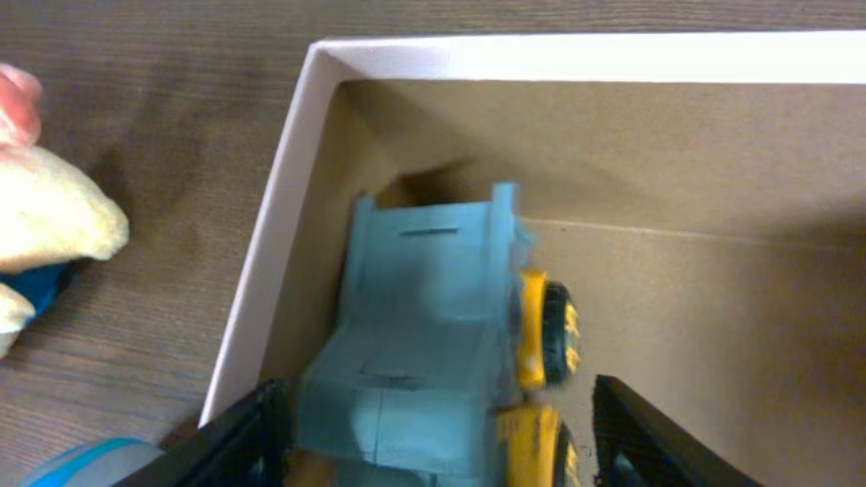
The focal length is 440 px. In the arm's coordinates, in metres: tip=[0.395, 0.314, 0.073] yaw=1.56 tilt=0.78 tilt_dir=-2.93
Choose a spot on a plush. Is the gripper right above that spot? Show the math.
Plush: at (64, 225)
Where the gripper would land: (431, 402)
Gap right in the picture ≈ -0.185 m
Gap up in the picture ≈ 0.074 m
Picture right, in the arm's axes = (cos(yaw), sin(yaw)) = (cos(1.56), sin(1.56)) = (0.011, 1.000)
Picture up, in the arm's axes = (-sin(yaw), cos(yaw)) = (-1.000, 0.011)
Move = gap right × picture right + gap up × picture up = -0.185 × (0.011, 1.000) + 0.074 × (-1.000, 0.011) = (-0.076, -0.184) m
Goal = tip + move = (0.395, 0.314) + (-0.076, -0.184) = (0.319, 0.130) m
Length of the move = √((-0.076)² + (-0.184)²) = 0.199 m
Lined up (within 0.02 m)? 0.199 ≥ 0.02, so no
